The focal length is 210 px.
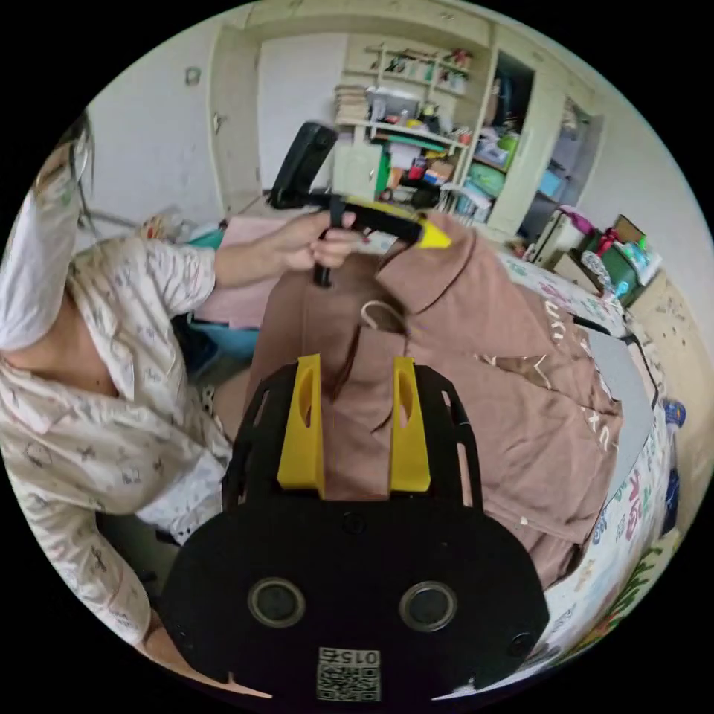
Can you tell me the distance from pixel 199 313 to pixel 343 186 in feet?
8.782

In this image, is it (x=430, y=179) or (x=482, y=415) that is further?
(x=430, y=179)

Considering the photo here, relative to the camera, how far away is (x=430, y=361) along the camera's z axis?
378mm

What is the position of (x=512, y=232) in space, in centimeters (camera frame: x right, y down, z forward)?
(245.4, -207.9, 242.0)

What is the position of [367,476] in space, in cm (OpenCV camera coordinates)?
(1.3, 15.3, 26.5)

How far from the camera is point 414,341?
39.4 centimetres

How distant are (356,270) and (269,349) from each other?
304mm

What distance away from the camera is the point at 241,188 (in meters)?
2.085

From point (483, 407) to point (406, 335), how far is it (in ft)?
0.652

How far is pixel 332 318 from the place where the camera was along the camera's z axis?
40.8cm

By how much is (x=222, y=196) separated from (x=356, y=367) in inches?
117.46

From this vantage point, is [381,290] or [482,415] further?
[381,290]

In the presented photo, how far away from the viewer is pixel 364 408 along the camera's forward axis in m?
0.317

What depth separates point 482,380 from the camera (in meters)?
0.367

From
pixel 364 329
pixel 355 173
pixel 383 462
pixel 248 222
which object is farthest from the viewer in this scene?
pixel 355 173

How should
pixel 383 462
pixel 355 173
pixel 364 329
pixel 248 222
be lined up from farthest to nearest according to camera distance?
pixel 355 173
pixel 248 222
pixel 364 329
pixel 383 462

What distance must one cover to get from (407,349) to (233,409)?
0.619 meters

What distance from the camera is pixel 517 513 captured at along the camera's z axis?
0.771 feet

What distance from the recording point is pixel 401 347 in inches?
15.17

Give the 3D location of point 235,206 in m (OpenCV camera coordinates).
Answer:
(-1.684, -2.159, 2.130)

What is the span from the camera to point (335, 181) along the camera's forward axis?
2.168 m

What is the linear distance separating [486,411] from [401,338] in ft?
0.687

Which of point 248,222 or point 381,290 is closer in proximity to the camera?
point 381,290
